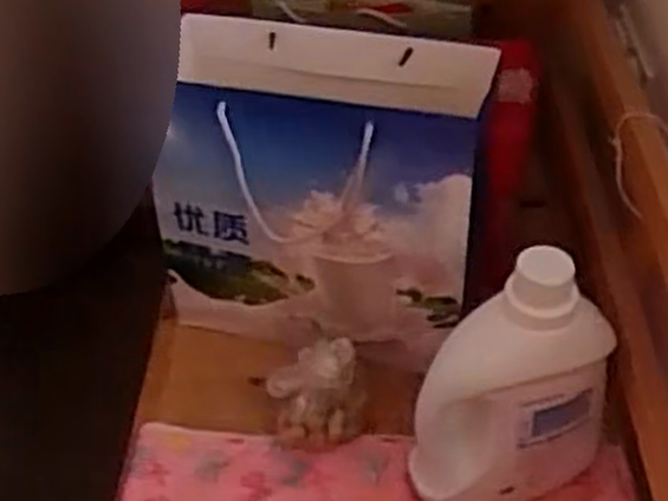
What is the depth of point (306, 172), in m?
0.905
